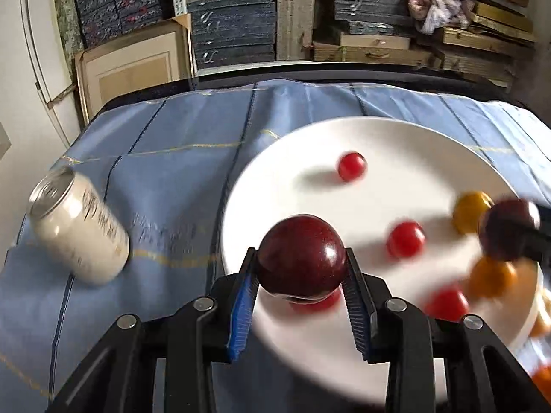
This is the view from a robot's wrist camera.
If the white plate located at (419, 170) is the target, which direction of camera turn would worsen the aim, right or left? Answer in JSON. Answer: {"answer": "left"}
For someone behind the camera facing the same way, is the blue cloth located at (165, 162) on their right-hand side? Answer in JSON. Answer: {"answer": "no"}
